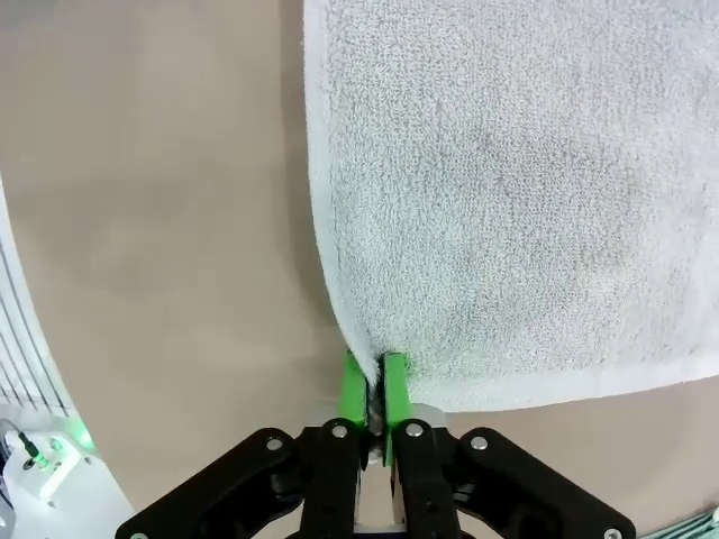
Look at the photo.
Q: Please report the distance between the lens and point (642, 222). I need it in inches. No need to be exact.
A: 5 inches
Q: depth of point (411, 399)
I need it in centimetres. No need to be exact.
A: 15 centimetres
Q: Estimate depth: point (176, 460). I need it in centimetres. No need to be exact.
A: 19 centimetres
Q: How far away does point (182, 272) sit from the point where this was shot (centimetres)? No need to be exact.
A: 14 centimetres
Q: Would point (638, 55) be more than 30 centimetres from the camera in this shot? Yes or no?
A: No
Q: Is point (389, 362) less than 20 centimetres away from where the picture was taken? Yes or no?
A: Yes
